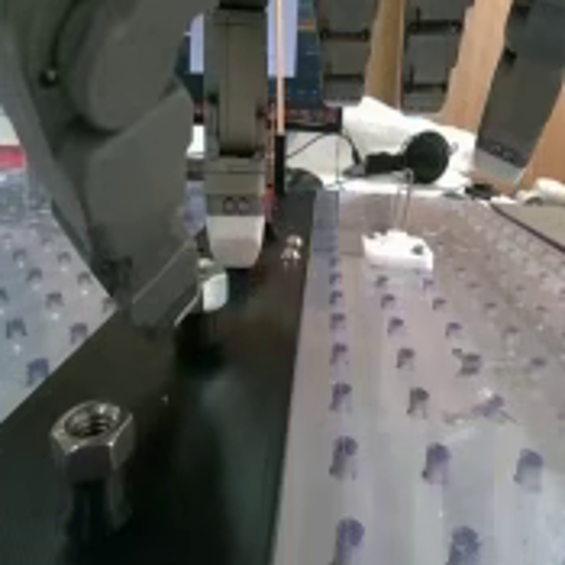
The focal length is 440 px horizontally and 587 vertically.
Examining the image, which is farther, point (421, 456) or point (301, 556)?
point (421, 456)

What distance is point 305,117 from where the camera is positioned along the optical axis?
3.430 ft

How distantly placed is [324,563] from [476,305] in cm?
14.0

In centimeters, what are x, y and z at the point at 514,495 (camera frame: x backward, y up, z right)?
(-10.2, -3.8, 5.5)

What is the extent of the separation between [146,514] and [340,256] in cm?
18.3

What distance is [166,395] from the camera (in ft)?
0.403

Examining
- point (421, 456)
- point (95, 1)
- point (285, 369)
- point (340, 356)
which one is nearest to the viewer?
point (95, 1)

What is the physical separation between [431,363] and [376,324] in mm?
30

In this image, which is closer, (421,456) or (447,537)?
(447,537)

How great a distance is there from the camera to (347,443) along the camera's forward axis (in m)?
0.116

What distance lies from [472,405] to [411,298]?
0.075 metres

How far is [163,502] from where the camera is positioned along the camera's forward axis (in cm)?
9.2

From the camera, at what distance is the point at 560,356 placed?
157mm

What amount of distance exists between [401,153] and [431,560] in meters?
0.999

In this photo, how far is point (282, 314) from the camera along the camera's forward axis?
16.9 centimetres

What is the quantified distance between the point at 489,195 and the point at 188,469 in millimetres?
911

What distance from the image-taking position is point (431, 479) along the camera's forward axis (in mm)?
106

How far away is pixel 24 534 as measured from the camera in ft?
0.283

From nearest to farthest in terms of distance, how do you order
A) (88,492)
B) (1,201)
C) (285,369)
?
(88,492), (285,369), (1,201)

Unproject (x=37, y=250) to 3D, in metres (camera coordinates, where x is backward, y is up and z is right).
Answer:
(-0.260, 0.014, -0.138)

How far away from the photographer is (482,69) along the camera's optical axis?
2.285 m

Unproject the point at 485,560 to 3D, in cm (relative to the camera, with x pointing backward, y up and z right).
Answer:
(-8.7, -4.2, 4.1)

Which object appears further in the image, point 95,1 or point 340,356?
point 340,356
